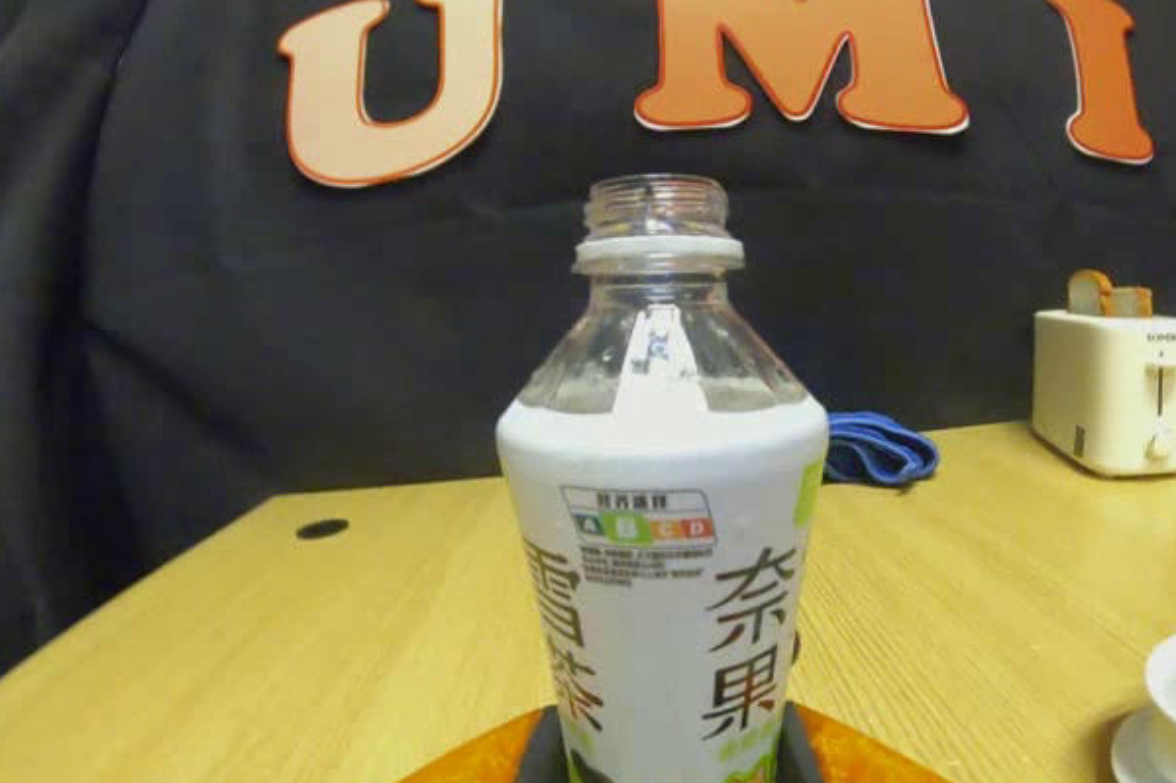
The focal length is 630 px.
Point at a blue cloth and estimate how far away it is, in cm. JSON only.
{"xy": [878, 452], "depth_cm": 56.0}
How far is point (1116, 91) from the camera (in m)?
0.48
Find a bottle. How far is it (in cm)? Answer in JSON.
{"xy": [660, 426], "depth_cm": 8.7}
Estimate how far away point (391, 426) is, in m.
0.62
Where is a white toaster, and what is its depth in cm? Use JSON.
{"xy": [1114, 364], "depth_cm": 44.8}
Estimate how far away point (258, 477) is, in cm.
63.7
